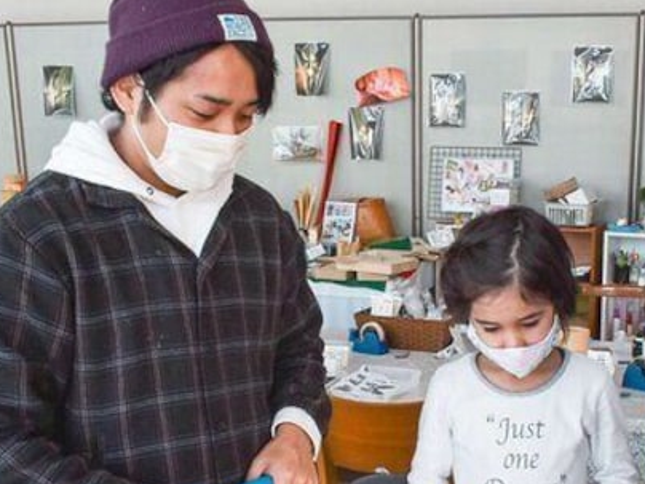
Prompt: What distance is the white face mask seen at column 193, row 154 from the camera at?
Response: about 145.0 cm

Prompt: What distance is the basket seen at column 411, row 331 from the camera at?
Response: about 309.0 cm

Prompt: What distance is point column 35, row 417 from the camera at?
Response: about 139.0 cm

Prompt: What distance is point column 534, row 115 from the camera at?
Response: about 457.2 cm

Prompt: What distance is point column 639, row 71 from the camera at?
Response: about 439.9 cm

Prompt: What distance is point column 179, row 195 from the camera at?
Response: about 148.5 cm

